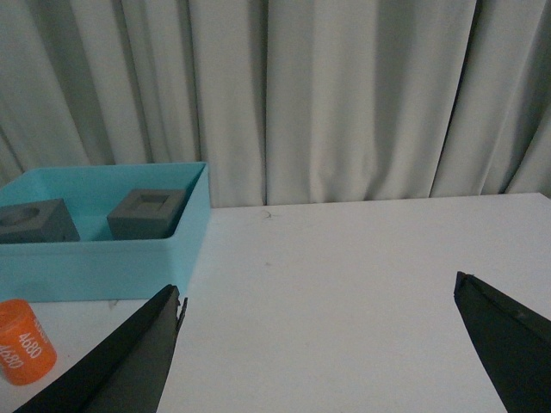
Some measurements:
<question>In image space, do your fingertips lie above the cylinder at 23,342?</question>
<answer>Yes.</answer>
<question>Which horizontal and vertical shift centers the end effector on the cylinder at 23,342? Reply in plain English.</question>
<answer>I'd say 10.3 inches to the left and 8.5 inches down.</answer>
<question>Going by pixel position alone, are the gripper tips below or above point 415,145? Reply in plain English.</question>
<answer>In the picture, the gripper tips are below point 415,145.</answer>
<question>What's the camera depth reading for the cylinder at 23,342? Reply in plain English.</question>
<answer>Approximately 13.4 inches.</answer>
